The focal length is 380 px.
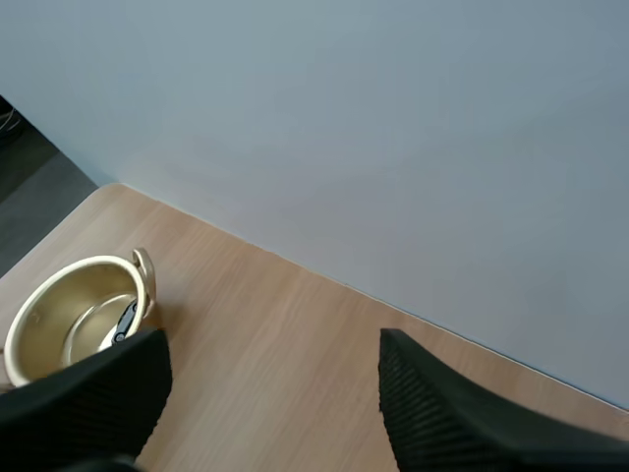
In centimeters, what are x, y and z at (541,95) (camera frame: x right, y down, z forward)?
(9.6, -6.2, 16.1)

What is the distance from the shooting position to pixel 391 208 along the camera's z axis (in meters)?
0.287

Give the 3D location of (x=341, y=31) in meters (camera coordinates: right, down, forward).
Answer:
(0.012, -0.103, 0.187)

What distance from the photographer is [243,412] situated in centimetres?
40.5

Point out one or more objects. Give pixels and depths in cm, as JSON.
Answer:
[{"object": "pot", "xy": [49, 305], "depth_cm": 46.2}]

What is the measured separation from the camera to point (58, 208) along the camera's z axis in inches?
69.88

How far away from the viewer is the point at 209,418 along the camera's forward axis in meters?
0.408

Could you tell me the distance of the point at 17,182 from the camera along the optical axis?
1958 mm

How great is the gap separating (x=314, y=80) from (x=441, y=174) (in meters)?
0.095

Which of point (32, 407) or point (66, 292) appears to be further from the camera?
point (66, 292)

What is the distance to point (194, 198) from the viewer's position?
0.511 meters

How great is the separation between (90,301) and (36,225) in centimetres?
159.6

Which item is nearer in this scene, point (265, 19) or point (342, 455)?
point (265, 19)

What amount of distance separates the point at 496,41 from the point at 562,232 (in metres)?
0.120

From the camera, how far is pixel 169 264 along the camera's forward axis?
0.536 meters

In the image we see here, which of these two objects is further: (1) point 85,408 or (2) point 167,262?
(2) point 167,262

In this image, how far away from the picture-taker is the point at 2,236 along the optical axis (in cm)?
173.9

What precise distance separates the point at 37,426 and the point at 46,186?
7.451 feet
